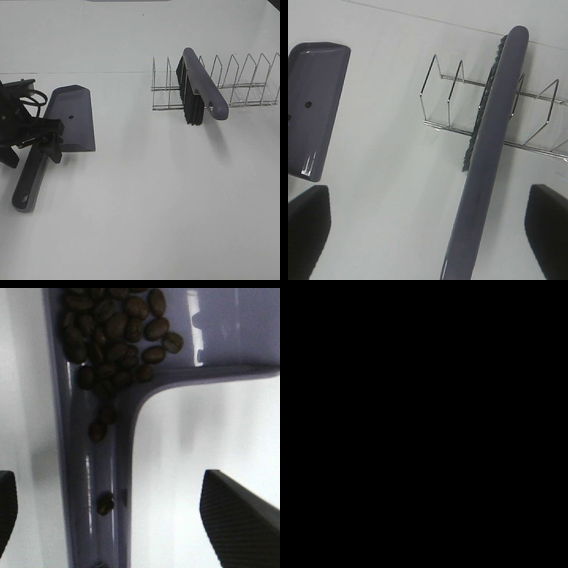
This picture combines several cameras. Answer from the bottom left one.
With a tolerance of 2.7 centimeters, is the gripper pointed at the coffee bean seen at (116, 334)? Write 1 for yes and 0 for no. 0
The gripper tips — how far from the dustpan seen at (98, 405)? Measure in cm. 4 centimeters
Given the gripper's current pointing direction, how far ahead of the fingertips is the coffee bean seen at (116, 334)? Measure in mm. 38 millimeters
